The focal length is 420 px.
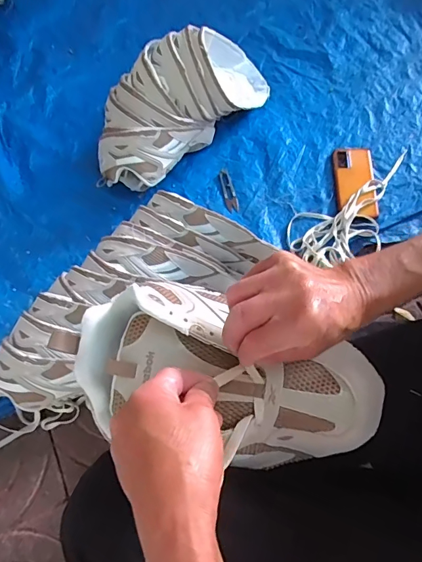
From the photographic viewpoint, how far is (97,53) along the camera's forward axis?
3.371ft

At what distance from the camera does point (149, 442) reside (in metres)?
0.223

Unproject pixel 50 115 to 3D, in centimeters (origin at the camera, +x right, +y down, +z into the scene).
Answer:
(-37.1, -38.2, 97.0)

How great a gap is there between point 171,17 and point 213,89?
1.328 ft

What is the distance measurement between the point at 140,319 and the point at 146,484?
0.498ft

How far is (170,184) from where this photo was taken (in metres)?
0.865

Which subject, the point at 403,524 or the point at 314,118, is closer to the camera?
the point at 403,524

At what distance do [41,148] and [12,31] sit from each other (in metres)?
0.382

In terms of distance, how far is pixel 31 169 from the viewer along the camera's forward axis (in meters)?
0.905

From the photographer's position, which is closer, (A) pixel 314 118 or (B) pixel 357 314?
(B) pixel 357 314

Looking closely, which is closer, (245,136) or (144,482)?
(144,482)

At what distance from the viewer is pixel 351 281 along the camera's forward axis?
0.313 m

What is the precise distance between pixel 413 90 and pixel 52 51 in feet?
2.813

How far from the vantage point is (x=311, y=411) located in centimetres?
31.5

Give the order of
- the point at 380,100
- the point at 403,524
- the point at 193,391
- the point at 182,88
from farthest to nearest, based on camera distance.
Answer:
the point at 380,100
the point at 182,88
the point at 403,524
the point at 193,391

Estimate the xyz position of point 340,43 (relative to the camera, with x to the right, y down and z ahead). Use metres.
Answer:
(0.306, -0.563, 0.985)

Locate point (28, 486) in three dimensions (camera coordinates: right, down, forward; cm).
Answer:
(-28.4, 32.0, 66.2)

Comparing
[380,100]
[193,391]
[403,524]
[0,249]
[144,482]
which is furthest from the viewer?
[380,100]

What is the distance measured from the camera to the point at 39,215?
2.815 feet

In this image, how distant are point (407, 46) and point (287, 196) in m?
0.498

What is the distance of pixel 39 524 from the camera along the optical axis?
642 mm

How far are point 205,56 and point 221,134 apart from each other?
17.9 cm

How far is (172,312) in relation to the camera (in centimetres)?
33.0
